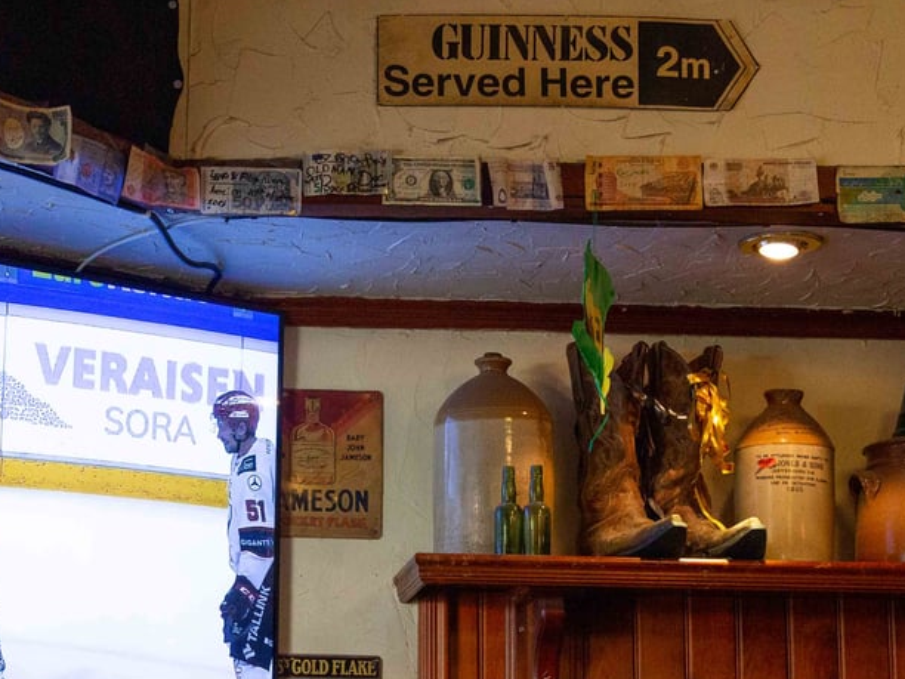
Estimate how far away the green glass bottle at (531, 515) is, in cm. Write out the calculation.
Edges: (532, 465), (532, 555)
Actual size ≈ 16.0 cm
Size in the image = 555 - 465 = 90 px
Focal length ≈ 1810 px
Depth = focal length × actual size / size in the image = 1810 × 16.0 / 90 = 321.8 cm
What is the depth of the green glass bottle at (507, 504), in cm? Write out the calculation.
Edges: (508, 465), (508, 555)
Actual size ≈ 16.1 cm
Size in the image = 555 - 465 = 90 px
Depth = focal length × actual size / size in the image = 1810 × 16.1 / 90 = 323.8 cm
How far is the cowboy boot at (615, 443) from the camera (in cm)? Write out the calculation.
Edges: (569, 343), (674, 559)
Actual size ≈ 44.0 cm
Size in the image = √((674 - 569)² + (559 - 343)²) = 240 px
Depth = focal length × actual size / size in the image = 1810 × 44.0 / 240 = 331.8 cm
